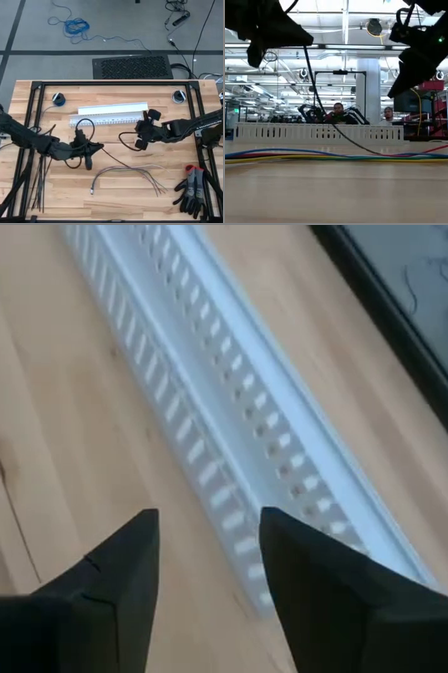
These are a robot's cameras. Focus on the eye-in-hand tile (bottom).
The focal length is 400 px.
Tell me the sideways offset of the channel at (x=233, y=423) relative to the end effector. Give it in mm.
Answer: 29mm right
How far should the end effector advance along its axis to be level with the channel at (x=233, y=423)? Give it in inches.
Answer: 6.2in
